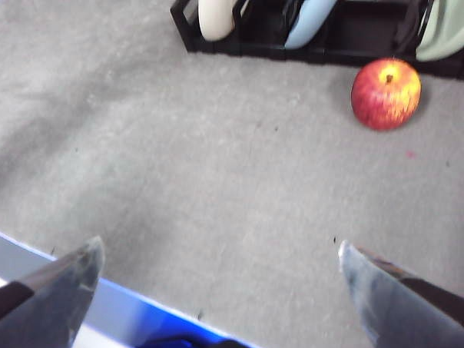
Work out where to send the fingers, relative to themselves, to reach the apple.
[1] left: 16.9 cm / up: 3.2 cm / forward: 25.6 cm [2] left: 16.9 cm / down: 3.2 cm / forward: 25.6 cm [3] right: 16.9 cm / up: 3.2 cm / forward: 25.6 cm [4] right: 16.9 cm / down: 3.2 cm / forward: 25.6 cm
3
